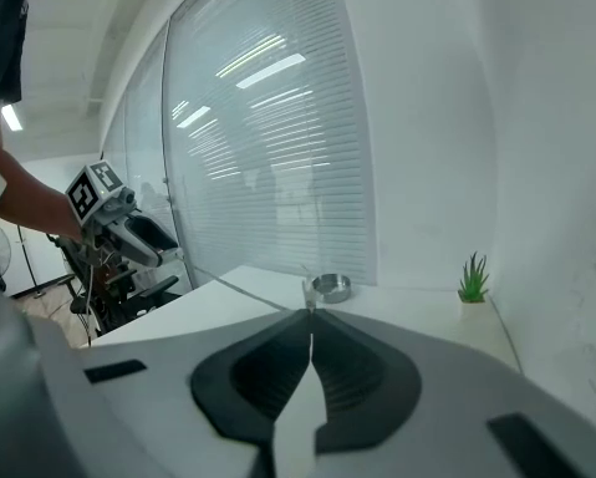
spatial distance the tiny potted plant at <474, 278> to point <184, 117>: 119.6 centimetres.
point <365, 90> depth: 34.8 centimetres.
